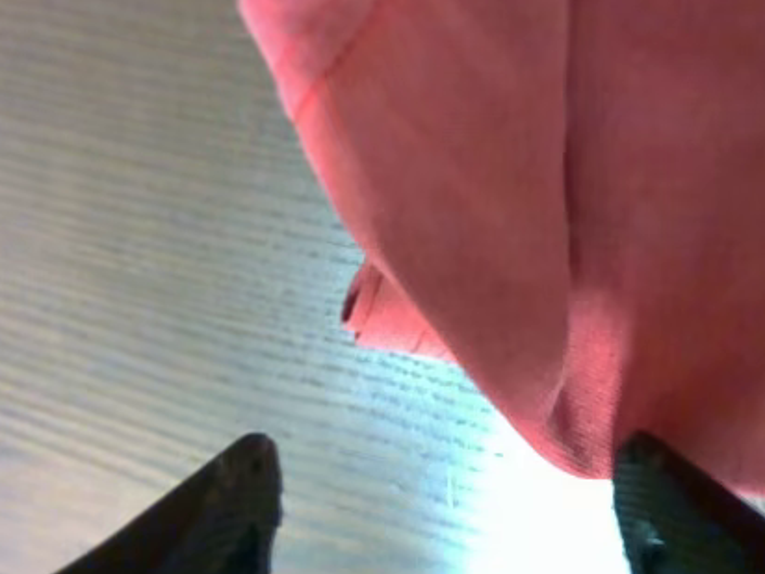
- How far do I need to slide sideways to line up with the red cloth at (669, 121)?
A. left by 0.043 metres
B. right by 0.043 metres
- B
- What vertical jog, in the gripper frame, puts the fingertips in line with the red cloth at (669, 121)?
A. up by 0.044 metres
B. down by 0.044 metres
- A
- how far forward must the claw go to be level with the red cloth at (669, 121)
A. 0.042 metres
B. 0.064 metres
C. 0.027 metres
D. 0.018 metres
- A
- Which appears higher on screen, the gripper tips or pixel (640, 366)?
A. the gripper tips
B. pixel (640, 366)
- B
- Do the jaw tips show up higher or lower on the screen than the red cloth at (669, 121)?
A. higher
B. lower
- B
